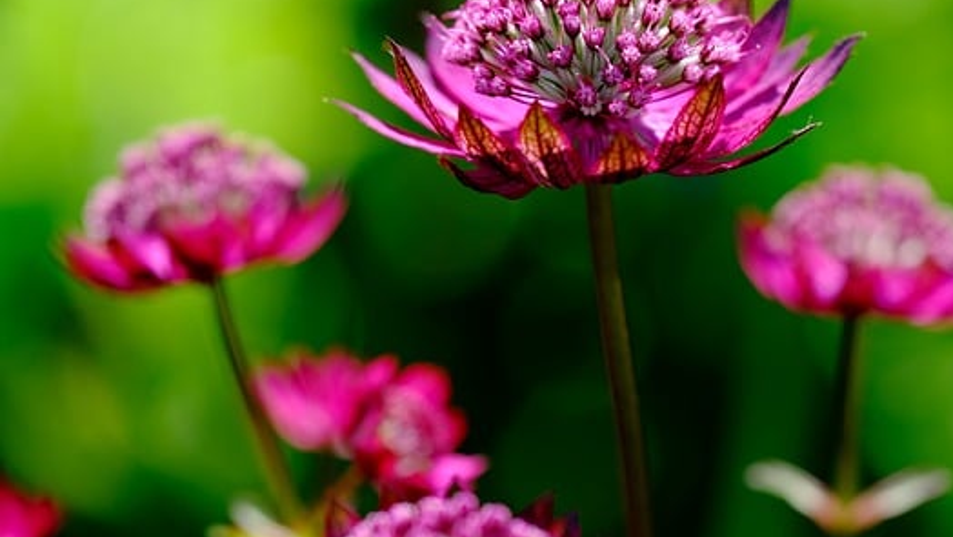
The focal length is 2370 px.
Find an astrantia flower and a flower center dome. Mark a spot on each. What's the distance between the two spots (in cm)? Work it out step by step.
Astrantia flower: at (597, 71), depth ≈ 14.6 cm
Flower center dome: at (591, 28), depth ≈ 14.6 cm
Gap in the image plane ≈ 0.3 cm
Depth gap = 14.6 − 14.6 = 0.0 cm
Total distance = √(gap in the image plane² + depth gap²) = √(0.3² + 0.0²) = 0.3 cm
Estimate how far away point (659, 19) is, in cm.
14.7
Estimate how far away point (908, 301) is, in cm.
17.1
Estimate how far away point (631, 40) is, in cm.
14.5
